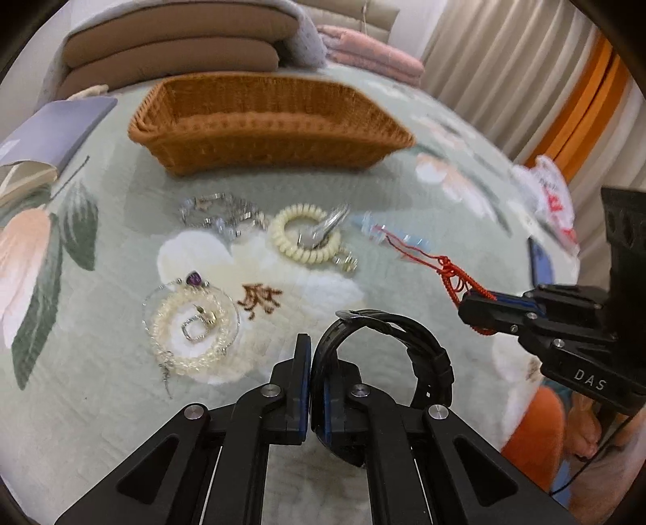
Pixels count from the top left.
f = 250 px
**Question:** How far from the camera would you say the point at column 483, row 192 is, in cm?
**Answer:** 39.1

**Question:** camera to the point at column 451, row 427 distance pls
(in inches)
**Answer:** 2.2

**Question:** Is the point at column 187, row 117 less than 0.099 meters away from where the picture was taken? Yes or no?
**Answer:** no

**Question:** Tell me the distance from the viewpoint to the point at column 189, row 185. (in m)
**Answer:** 0.193

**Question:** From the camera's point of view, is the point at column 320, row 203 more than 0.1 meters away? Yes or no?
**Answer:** yes

